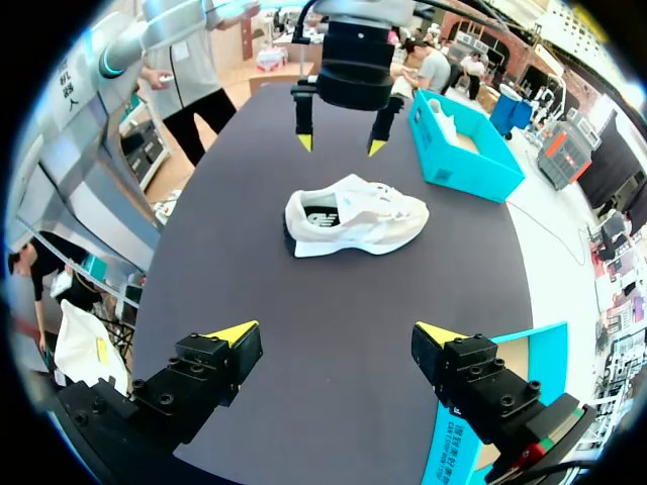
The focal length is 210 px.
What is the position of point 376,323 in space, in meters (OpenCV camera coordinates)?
(0.069, 0.134, 0.357)

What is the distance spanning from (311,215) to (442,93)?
193.7 centimetres

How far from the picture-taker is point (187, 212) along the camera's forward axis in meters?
0.418

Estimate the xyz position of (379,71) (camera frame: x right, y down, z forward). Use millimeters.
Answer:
(40, -170, 148)

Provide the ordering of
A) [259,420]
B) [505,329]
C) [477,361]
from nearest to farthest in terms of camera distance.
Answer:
[477,361] → [259,420] → [505,329]

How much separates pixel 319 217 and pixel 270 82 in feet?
6.762

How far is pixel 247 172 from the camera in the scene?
0.483m

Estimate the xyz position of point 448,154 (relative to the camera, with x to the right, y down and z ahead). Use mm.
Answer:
(264, -225, 423)

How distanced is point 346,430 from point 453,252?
0.429 metres

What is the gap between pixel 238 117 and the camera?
60.0cm

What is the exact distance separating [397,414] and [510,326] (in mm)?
338

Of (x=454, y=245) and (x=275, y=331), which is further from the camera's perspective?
(x=454, y=245)

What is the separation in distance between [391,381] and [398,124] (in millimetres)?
760

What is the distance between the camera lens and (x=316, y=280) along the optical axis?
15.05 inches

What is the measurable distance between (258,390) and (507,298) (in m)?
0.583

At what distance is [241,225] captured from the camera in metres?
0.417

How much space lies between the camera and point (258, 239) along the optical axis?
0.406 metres

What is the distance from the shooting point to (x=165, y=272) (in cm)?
35.0

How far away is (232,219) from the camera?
420 millimetres

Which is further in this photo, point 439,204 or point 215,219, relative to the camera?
point 439,204

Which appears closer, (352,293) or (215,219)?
(352,293)

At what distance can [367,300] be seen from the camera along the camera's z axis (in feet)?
1.226

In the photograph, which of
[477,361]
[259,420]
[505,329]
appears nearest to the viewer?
[477,361]
